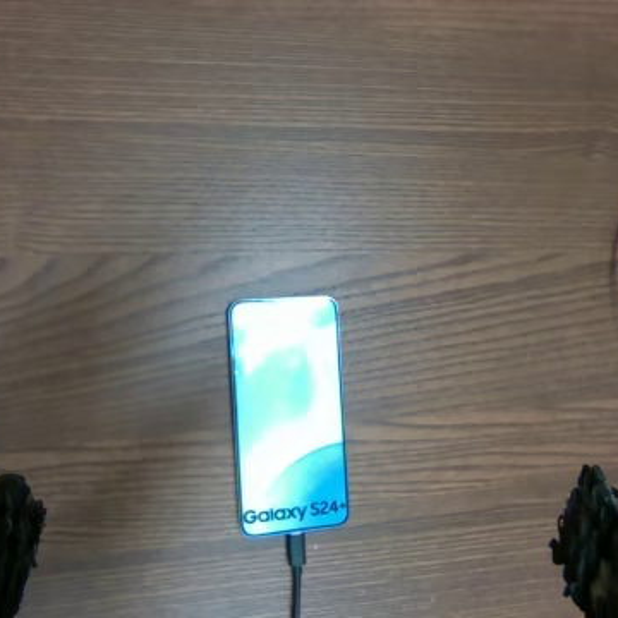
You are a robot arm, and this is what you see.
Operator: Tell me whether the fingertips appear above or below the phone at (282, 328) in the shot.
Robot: Below
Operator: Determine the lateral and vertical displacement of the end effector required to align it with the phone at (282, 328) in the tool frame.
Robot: Left 1.8 centimetres / down 10.6 centimetres
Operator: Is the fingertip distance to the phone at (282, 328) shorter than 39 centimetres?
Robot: Yes
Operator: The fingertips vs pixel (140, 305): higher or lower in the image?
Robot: Lower
